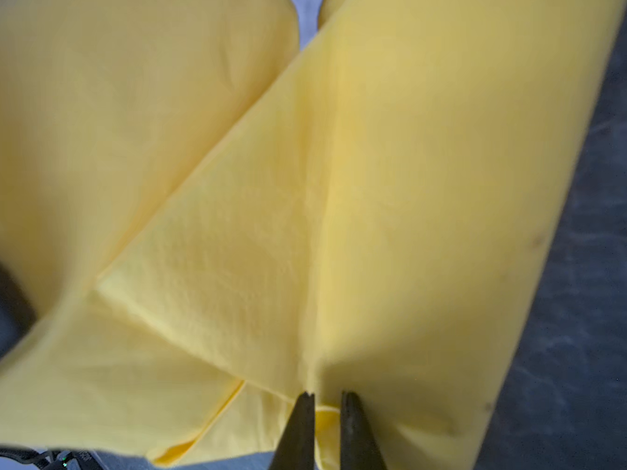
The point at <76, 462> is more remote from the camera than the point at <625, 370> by 287 millimeters.
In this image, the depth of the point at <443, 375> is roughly 79 millimeters.
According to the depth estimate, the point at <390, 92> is 67 millimeters from the camera.
